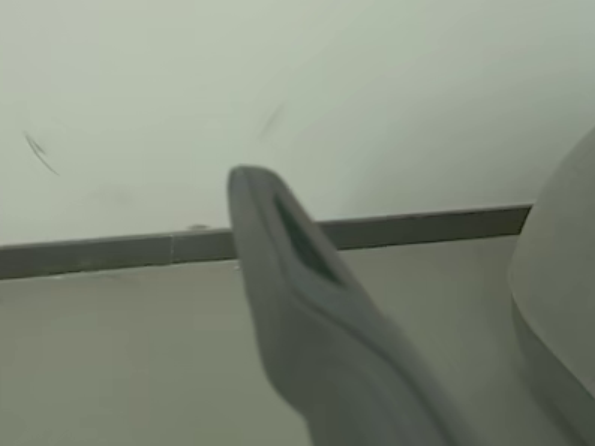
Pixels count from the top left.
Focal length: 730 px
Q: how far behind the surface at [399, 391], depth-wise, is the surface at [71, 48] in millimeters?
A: 679 millimeters
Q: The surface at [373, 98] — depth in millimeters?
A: 934 millimeters
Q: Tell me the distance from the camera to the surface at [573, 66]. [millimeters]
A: 1005 millimeters
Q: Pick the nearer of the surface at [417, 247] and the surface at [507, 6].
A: the surface at [507, 6]
